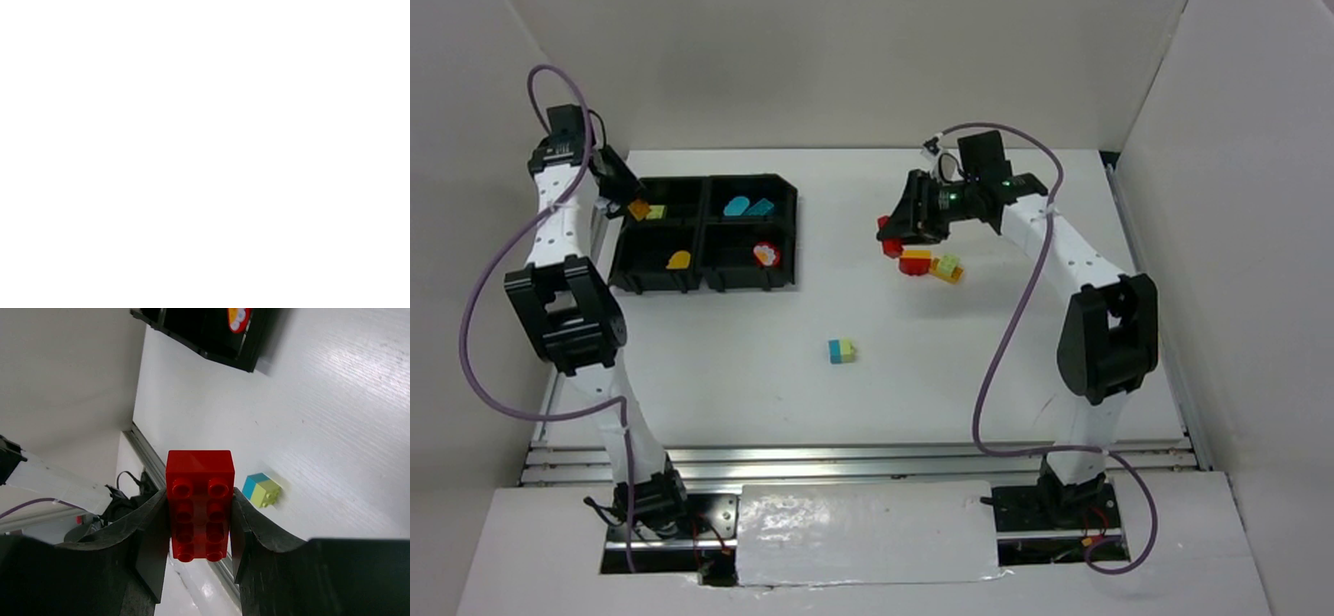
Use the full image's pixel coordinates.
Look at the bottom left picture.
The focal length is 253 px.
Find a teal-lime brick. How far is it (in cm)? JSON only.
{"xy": [261, 489], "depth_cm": 34.5}
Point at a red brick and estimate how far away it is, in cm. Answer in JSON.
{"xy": [200, 500], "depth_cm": 12.2}
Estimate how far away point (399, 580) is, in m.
0.03
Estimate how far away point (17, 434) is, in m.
0.66
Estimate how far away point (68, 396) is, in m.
0.67
